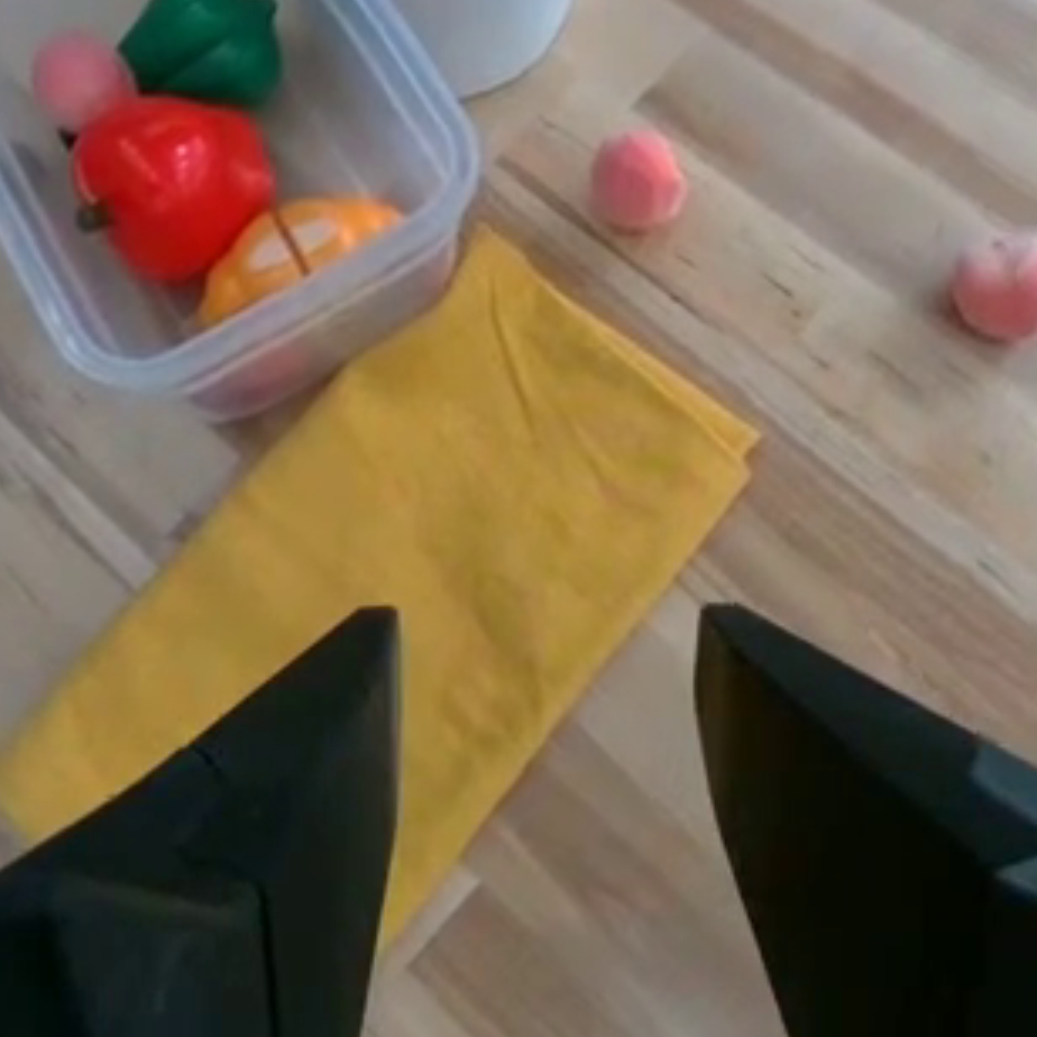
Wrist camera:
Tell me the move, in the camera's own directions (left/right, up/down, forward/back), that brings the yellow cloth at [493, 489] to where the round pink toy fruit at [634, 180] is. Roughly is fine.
right by 5 centimeters, up by 10 centimeters and forward by 1 centimeter
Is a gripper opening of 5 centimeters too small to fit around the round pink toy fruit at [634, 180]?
no
